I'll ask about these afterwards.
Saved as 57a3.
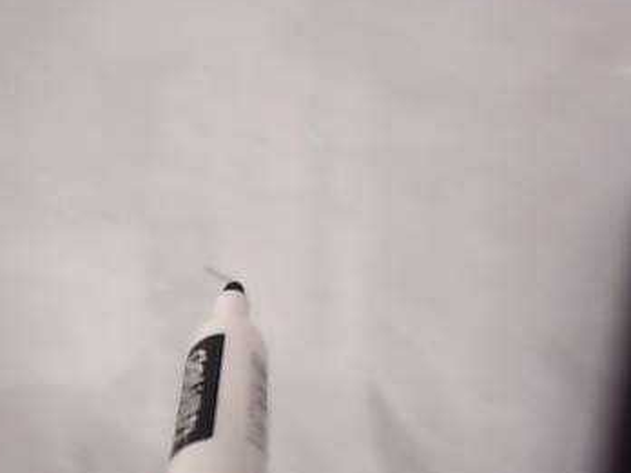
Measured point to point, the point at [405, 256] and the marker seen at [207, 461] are 17.8 cm apart.
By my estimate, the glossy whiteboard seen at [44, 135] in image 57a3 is 32.6 cm from the camera.
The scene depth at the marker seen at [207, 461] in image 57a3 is 11.3 cm.
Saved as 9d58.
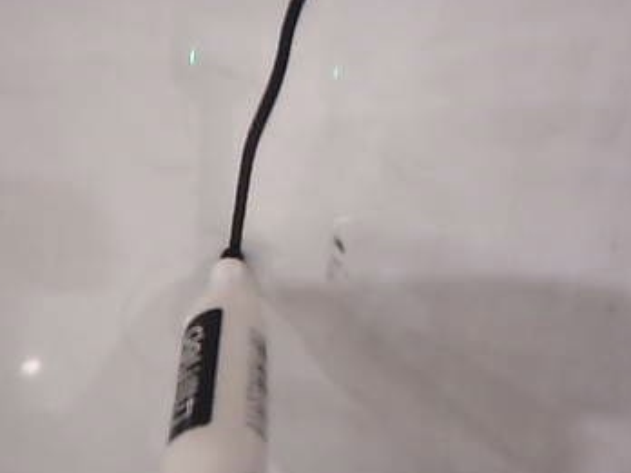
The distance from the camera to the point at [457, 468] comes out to 16.7 cm.
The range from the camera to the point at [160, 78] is 15.5 cm.
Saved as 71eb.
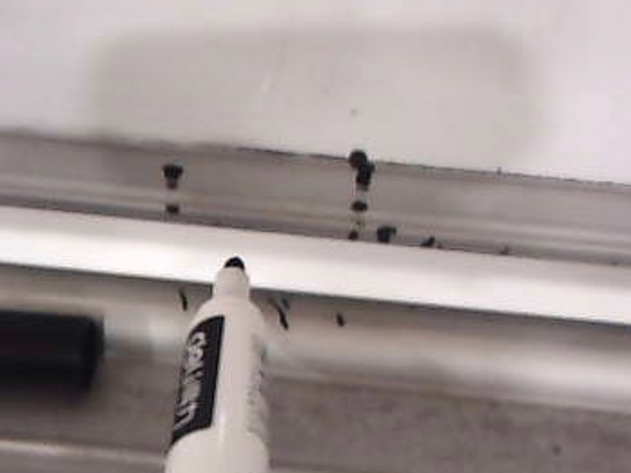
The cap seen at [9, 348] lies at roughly 15.4 cm from the camera.
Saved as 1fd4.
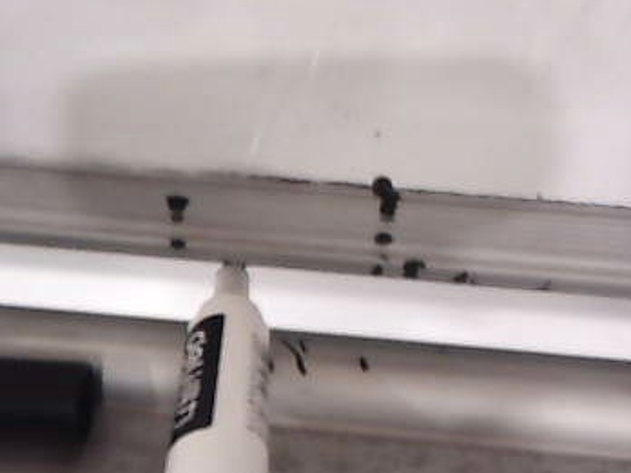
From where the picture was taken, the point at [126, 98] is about 13.7 cm away.
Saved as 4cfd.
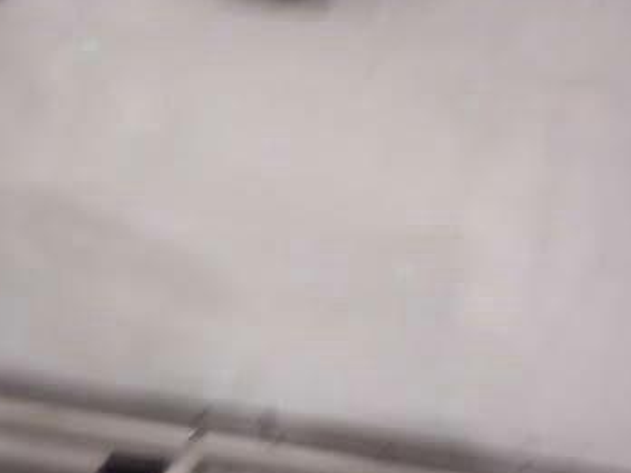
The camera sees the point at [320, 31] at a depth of 36.3 cm.
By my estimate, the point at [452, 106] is 36.6 cm from the camera.
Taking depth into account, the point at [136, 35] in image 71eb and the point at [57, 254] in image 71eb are 5.2 cm apart.
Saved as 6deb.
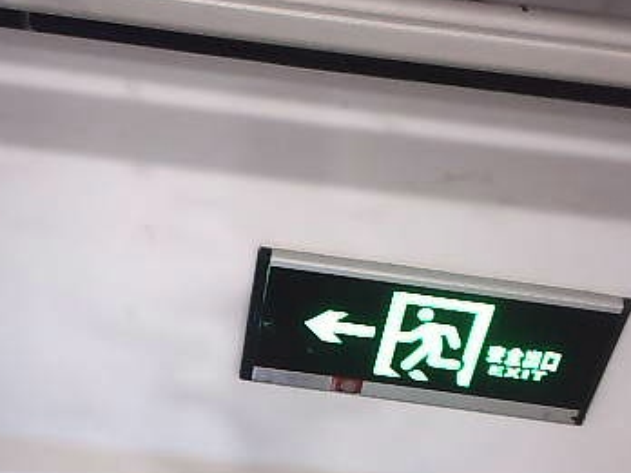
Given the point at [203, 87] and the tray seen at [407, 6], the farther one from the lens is the point at [203, 87].
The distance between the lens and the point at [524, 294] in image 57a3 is 27.1 cm.
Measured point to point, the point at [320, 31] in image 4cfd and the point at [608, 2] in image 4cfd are 11.6 cm apart.
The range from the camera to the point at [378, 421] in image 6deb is 79.8 cm.
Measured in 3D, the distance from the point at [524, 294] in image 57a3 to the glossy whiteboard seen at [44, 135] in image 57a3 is 19.3 cm.
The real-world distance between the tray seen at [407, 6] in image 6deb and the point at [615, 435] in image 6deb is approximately 60.8 cm.
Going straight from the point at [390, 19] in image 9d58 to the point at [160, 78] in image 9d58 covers 4.4 cm.
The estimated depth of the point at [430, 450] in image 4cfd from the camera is 42.3 cm.
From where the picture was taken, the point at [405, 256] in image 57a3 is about 28.3 cm away.
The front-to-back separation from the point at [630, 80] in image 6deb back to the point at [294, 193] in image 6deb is 26.8 cm.
